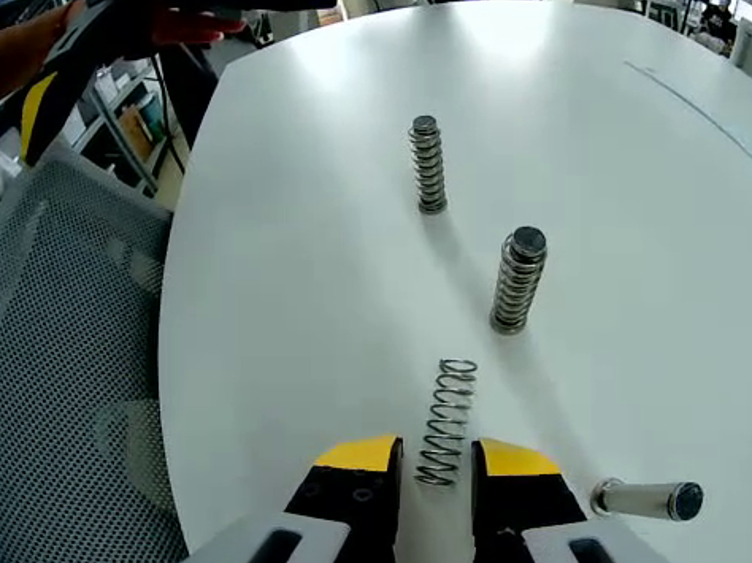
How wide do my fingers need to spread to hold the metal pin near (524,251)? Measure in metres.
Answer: 0.014 m
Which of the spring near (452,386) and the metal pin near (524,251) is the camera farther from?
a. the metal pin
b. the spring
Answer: b
